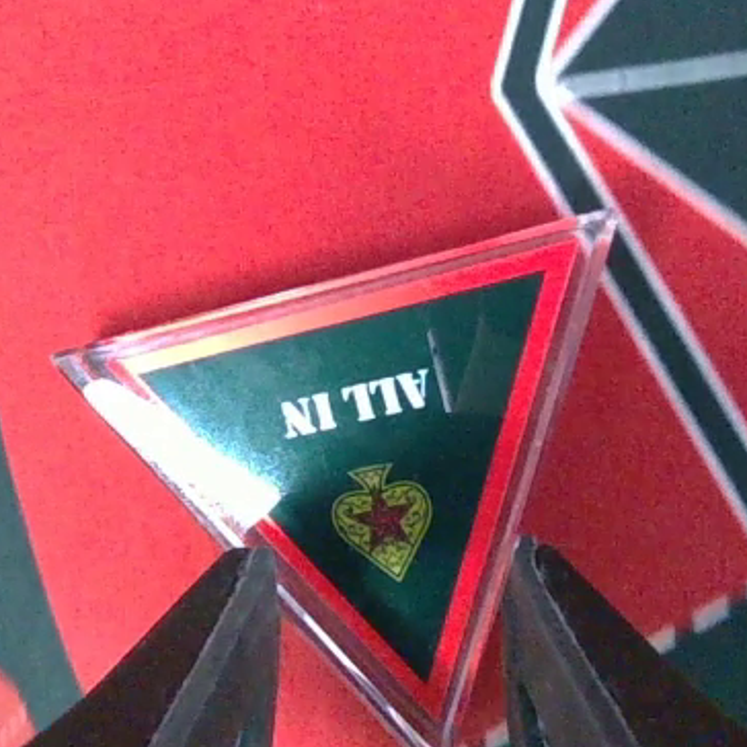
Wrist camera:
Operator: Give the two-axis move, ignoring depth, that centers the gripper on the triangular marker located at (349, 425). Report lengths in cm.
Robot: Left: 0.5 centimetres, up: 1.5 centimetres.
